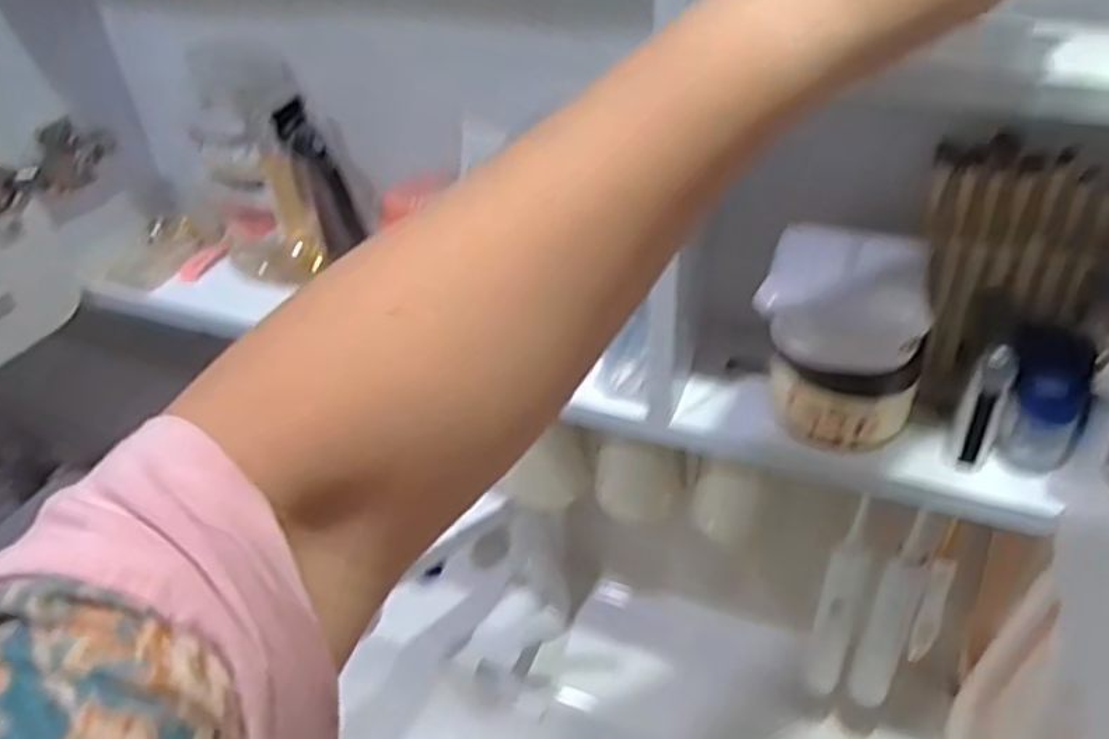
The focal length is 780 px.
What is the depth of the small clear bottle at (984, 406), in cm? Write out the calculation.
Opposite edges: (1003, 343), (962, 468)
Physical span ~ 6.7 cm
Apparent span = sqrt((1003 - 962)**2 + (468 - 343)**2) = 132 px
Depth = focal length * physical span / apparent span = 780 * 6.7 / 132 = 39.6 cm
